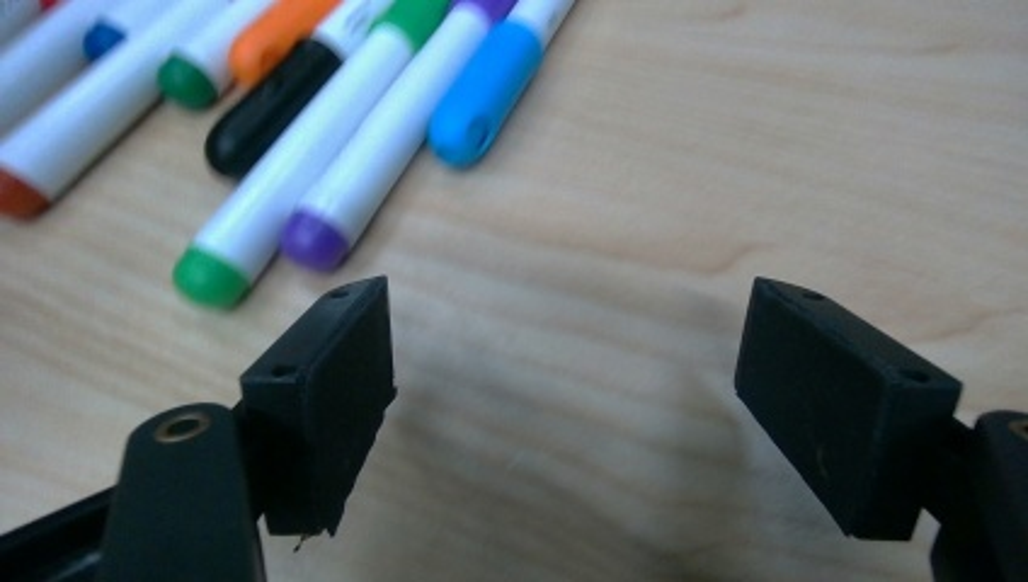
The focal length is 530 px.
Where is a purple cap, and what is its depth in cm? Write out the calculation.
Location: (311, 246)
Edge pixels: (285, 228), (343, 257)
Span in pixels = √((343 - 285)² + (257 - 228)²) = 65 px
Real span ≈ 1.4 cm
Distance = focal length · real span / span in pixels = 530 · 1.4 / 65 = 11.4 cm
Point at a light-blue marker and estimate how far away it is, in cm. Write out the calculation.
Location: (476, 105)
Edge pixels: (472, 59), (522, 90)
Span in pixels = √((522 - 472)² + (90 - 59)²) = 59 px
Real span ≈ 1.5 cm
Distance = focal length · real span / span in pixels = 530 · 1.5 / 59 = 13.5 cm
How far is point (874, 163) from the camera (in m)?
0.142
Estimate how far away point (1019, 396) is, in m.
0.110
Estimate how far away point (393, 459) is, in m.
0.106
